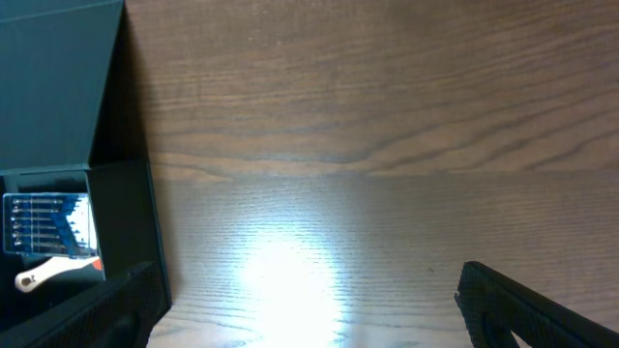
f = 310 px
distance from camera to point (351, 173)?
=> 31cm from the camera.
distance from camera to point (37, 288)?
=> 39cm from the camera.
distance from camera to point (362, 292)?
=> 33cm from the camera.
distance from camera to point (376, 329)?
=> 34cm from the camera.
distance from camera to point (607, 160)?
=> 28cm from the camera.
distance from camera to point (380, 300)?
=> 33cm from the camera.
